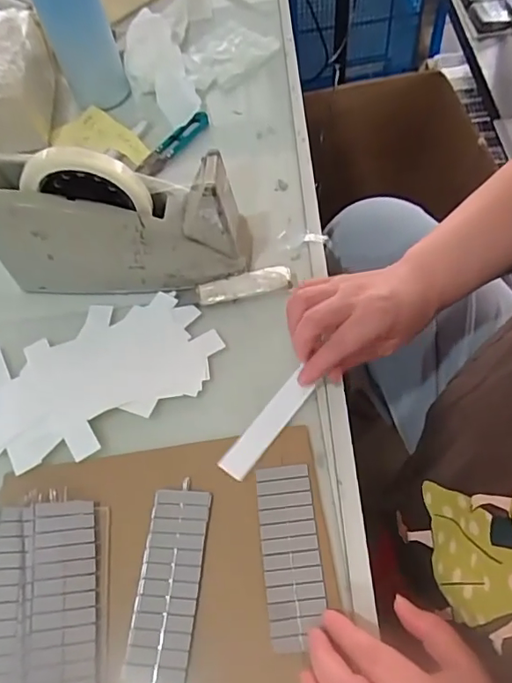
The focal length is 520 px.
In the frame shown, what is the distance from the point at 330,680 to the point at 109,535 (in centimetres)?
18.2

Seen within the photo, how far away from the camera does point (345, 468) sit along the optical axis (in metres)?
0.392

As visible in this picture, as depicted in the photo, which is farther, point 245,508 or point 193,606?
point 245,508

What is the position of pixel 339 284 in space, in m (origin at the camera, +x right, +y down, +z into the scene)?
(0.067, -0.041, 0.415)

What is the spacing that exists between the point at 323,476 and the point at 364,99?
839 mm

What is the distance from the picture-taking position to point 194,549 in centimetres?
35.3

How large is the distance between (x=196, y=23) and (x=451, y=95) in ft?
1.782

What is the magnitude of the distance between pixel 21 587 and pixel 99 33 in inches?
21.26

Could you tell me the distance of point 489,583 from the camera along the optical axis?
274 millimetres

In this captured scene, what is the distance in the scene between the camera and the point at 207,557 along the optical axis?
34.9 cm

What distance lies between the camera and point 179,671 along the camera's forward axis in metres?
0.312

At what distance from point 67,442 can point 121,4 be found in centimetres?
56.3

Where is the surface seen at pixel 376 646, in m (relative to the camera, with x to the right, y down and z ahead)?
(0.073, 0.185, 0.289)

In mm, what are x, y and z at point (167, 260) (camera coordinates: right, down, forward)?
(-75, -65, 459)

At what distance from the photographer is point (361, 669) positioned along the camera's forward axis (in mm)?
280

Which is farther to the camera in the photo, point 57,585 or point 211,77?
point 211,77

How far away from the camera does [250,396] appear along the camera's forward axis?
42.3cm

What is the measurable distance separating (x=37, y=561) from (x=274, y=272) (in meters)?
0.293

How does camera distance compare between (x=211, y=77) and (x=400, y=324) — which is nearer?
(x=400, y=324)

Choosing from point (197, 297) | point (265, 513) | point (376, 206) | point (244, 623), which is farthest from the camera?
point (376, 206)

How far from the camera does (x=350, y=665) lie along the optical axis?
28.4cm

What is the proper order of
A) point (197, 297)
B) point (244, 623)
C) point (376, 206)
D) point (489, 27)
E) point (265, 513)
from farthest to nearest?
point (489, 27) > point (376, 206) > point (197, 297) > point (265, 513) > point (244, 623)

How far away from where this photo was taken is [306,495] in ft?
1.205
